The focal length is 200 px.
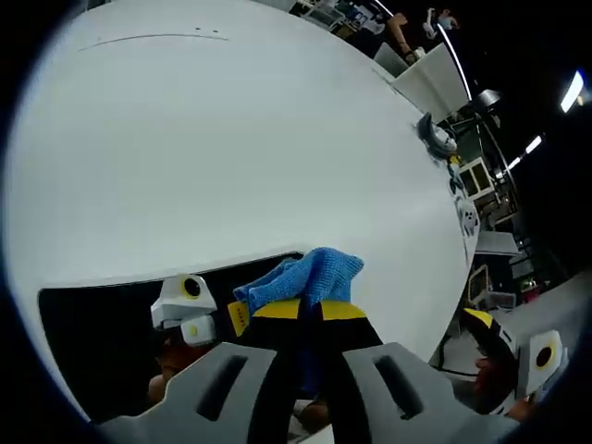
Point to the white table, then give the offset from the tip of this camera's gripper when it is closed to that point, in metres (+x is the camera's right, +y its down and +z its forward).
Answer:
[231,139], offset (-0.060, -0.119, 0.028)

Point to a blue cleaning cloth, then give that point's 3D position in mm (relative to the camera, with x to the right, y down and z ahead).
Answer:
(310, 276), at (4, 35, 118)

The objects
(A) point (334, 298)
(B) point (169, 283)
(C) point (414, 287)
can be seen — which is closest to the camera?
(B) point (169, 283)

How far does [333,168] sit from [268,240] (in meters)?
0.116

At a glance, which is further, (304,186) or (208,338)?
(304,186)

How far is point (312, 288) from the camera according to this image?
0.113 metres

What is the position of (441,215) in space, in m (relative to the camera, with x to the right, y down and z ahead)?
(0.336, -0.009, 0.393)

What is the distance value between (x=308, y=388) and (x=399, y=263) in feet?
0.648

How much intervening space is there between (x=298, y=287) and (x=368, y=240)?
116 millimetres

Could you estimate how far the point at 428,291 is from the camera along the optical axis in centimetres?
24.6

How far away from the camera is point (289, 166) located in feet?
0.581

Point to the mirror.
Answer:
[92, 338]

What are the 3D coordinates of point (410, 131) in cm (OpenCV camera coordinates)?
(32.8, -26.8, 49.7)

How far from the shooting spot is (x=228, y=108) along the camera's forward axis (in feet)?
0.531

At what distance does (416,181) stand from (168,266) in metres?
0.422

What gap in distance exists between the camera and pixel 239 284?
115mm

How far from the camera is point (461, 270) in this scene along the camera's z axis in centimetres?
38.3

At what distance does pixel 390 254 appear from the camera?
0.710ft

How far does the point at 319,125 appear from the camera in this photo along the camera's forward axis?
23.0 centimetres

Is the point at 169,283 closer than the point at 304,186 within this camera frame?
Yes
